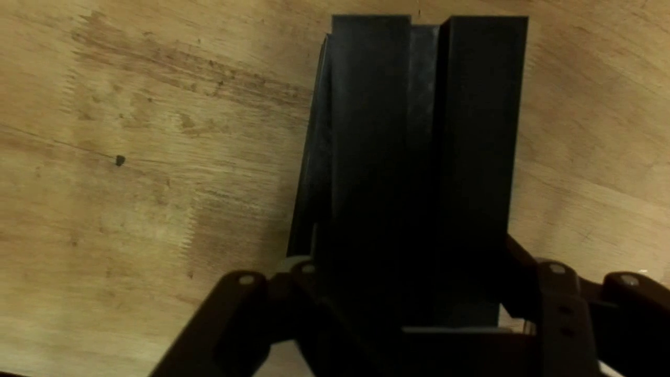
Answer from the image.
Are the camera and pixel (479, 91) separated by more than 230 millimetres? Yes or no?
No.
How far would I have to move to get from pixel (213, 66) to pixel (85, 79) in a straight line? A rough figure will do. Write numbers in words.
Sixty-nine millimetres.
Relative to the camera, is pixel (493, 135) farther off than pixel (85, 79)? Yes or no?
No.
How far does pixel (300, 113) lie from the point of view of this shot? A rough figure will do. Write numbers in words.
Two hundred twenty-five millimetres.
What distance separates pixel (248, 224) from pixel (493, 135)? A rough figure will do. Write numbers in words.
One hundred fifty-three millimetres.
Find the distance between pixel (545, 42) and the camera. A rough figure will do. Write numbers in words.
Two hundred thirty millimetres.
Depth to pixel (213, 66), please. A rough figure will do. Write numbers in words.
Two hundred fifteen millimetres.
